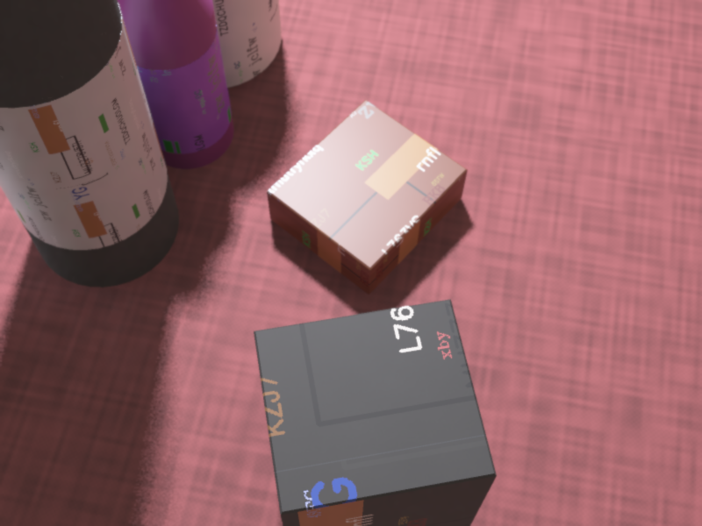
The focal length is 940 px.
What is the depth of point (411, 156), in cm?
49.3
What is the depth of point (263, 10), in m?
0.511
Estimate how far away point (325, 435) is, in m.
0.319
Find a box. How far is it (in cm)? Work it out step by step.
Location: (366, 195)
Endpoints: (311, 250), (419, 136)
Apparent size = √((419 − 311)² + (250 − 136)²) = 157 px
True size ≈ 8.3 cm
Distance from the camera = focal length × true size ÷ apparent size = 940 × 8.3 ÷ 157 = 49.7 cm
